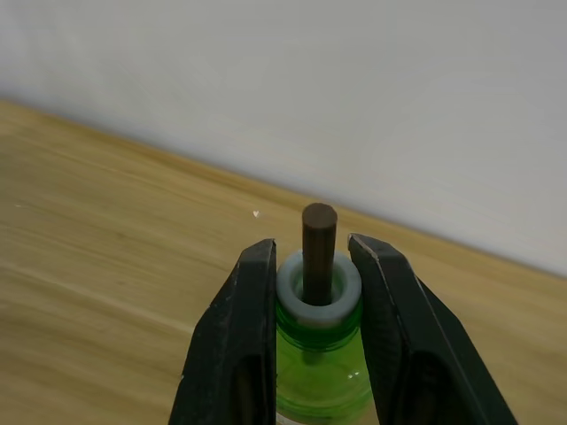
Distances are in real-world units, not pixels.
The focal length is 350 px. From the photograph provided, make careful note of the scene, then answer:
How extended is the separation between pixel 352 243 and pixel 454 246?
0.610 feet

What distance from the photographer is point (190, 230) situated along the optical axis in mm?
229

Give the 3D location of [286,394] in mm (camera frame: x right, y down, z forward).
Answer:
(1, 51, 96)

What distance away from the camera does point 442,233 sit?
10.15 inches

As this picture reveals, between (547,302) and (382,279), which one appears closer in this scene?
(382,279)

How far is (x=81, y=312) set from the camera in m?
0.187

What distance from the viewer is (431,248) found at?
241 mm

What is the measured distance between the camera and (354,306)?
0.080 metres

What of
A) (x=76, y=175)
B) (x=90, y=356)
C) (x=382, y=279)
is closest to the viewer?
(x=382, y=279)

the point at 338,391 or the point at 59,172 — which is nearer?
the point at 338,391

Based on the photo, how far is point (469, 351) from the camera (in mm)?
62

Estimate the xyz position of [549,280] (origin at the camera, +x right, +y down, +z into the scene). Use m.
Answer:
(0.182, 0.046, 0.233)

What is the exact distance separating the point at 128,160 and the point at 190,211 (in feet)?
0.232

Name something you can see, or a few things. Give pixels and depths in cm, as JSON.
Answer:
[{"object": "green liquid bottle", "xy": [316, 372], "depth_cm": 9.1}]

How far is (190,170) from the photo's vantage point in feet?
0.862

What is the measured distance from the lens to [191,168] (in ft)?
0.864

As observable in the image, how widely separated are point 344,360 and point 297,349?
0.042 feet
